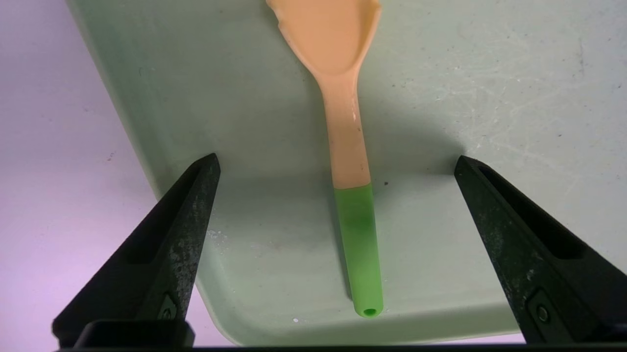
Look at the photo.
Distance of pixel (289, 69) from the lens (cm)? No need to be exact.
11 cm.
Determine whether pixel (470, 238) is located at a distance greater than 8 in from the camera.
Nope.
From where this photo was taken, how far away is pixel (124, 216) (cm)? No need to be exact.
14 cm.
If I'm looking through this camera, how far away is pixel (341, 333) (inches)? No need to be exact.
6 in.
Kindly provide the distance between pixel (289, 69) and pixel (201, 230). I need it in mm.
60 mm.
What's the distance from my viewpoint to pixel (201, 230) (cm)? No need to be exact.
10 cm.
